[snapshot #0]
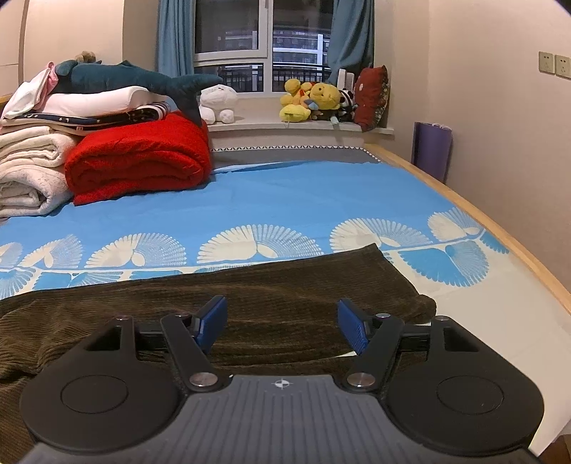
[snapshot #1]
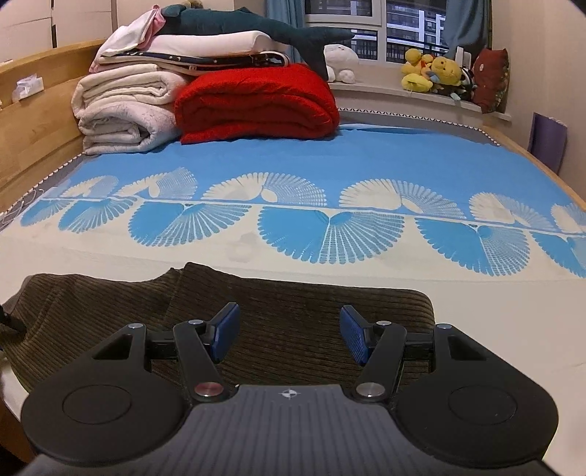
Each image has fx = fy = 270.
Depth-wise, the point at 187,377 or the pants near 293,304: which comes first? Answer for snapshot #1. The point at 187,377
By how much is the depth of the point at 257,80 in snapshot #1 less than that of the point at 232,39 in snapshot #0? 943 mm
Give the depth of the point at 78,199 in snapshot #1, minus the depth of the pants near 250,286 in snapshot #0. 165 mm
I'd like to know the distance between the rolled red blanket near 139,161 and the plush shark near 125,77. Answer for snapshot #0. 420 mm
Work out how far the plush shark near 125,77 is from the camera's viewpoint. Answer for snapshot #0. 787 mm
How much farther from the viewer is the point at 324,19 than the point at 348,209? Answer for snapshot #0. 902 mm
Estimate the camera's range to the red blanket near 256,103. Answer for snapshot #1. 789 mm
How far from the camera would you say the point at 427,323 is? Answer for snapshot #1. 253 mm
